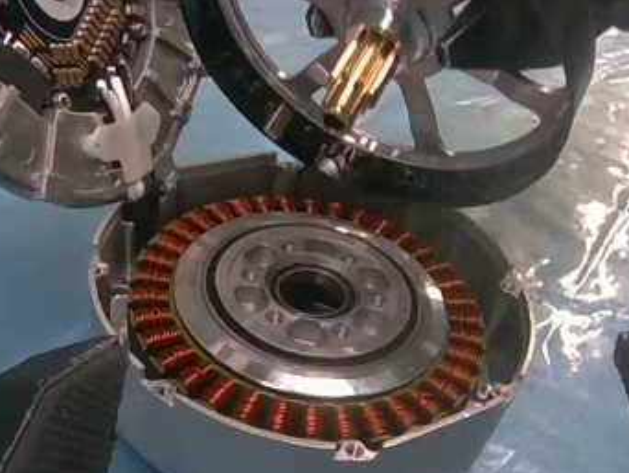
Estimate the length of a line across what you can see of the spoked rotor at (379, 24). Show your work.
Physical size ≈ 8.6 cm
Edge pixels: (186, 15), (593, 35)
Size in pixels = √((593 - 186)² + (35 - 15)²) = 407 px
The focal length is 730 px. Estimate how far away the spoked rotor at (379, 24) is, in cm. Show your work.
Distance = focal length × physical size / size in pixels = 730 × 8.6 / 407 = 15.4 cm
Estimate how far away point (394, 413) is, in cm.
13.5
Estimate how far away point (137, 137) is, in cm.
16.2
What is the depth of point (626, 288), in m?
0.225
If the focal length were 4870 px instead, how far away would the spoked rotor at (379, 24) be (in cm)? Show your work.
Distance = focal length × physical size / size in pixels = 4870 × 8.6 / 407 = 102.9 cm
